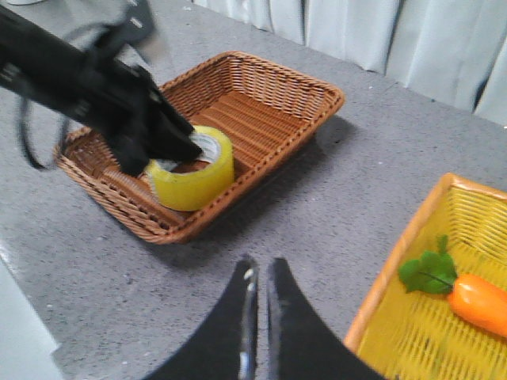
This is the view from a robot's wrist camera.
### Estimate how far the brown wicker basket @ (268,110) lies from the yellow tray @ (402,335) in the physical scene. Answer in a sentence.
The direct distance between the yellow tray @ (402,335) and the brown wicker basket @ (268,110) works out to 37.9 cm.

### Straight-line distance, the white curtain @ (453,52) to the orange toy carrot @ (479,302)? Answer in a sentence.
Measured in 3D, the distance from the white curtain @ (453,52) to the orange toy carrot @ (479,302) is 36.8 cm.

